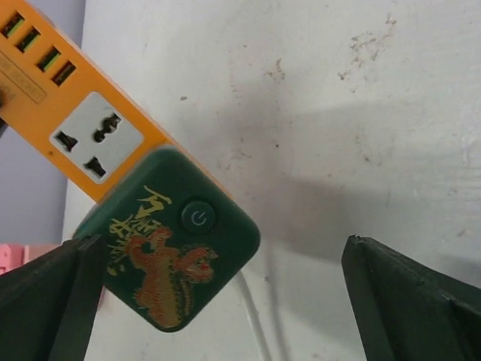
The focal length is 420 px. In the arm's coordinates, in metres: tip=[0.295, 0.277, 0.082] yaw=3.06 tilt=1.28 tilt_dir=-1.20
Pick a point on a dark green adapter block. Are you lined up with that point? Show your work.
Dark green adapter block: pixel (179, 230)
Where the gripper would land, going straight down: (258, 243)
Error right in the picture ≈ -0.015 m
Error up in the picture ≈ 0.005 m
Picture right, in the arm's axes = (cos(yaw), sin(yaw)) = (cos(3.06), sin(3.06)) = (-0.997, 0.082)
Picture up, in the arm's axes = (-sin(yaw), cos(yaw)) = (-0.082, -0.997)
Move = error right × picture right + error up × picture up = -0.015 × (-0.997, 0.082) + 0.005 × (-0.082, -0.997) = (0.015, -0.006) m
New position = tip + move = (0.295, 0.277) + (0.015, -0.006) = (0.310, 0.271) m
Length of the move = √(0.015² + (-0.006)²) = 0.016 m
Lined up (within 0.02 m)? 0.016 < 0.02, so yes
